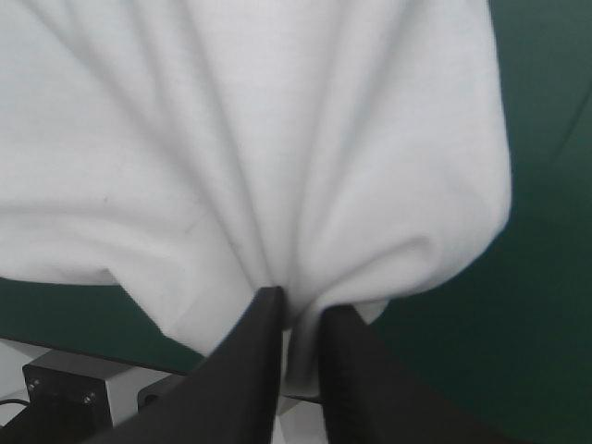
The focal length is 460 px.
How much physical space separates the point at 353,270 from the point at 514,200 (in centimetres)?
7.2

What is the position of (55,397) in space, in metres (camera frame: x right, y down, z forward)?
(-0.157, 0.129, 0.302)

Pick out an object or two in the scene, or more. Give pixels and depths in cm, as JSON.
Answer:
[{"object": "T-shirt", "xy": [258, 140], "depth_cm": 13.2}]

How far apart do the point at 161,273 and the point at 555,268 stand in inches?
5.14

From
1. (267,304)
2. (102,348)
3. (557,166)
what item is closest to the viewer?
(267,304)

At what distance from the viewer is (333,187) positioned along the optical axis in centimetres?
11.8

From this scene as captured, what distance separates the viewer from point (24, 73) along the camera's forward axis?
0.17 m

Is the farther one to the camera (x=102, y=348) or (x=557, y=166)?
(x=102, y=348)

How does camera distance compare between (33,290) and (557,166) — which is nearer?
(557,166)

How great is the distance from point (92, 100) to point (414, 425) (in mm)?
157

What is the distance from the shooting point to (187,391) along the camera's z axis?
0.07 meters

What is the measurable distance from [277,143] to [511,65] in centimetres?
7.4

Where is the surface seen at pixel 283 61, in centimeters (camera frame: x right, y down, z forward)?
(-0.3, -4.1, 13.7)

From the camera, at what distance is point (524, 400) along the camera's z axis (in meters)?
0.17

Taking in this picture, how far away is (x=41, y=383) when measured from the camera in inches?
11.94

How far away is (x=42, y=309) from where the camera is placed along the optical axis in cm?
22.5

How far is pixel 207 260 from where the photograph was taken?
0.15 meters

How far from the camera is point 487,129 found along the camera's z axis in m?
0.13
